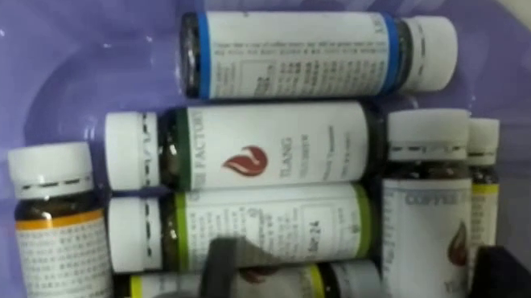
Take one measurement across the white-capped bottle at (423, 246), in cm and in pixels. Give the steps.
True size ≈ 2.4 cm
Edge pixels: (383, 246), (468, 246)
Size in pixels = 468 − 383 = 85 px
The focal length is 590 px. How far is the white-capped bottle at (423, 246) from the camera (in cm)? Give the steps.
Distance = focal length × true size ÷ size in pixels = 590 × 2.4 ÷ 85 = 16.7 cm
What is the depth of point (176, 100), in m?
0.182
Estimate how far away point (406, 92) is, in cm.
18.1
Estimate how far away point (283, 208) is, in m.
0.172
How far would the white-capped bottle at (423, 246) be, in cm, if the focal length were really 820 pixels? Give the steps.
Distance = focal length × true size ÷ size in pixels = 820 × 2.4 ÷ 85 = 23.2 cm
